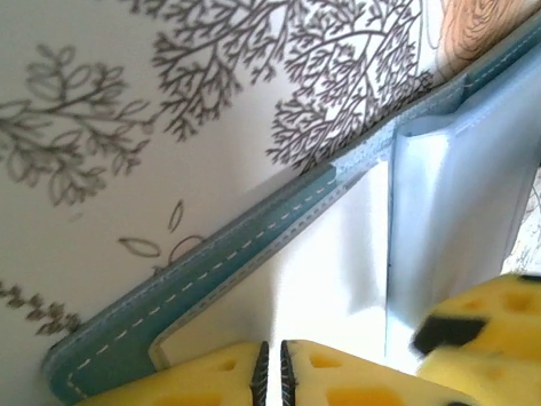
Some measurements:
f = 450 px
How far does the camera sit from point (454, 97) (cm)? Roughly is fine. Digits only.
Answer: 11
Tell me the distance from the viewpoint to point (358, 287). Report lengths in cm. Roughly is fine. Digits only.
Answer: 12
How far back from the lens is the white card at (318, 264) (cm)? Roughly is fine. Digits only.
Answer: 10
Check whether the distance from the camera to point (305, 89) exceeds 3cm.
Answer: Yes.
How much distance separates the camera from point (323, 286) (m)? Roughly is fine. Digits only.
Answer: 0.10
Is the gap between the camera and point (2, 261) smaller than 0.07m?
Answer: Yes.
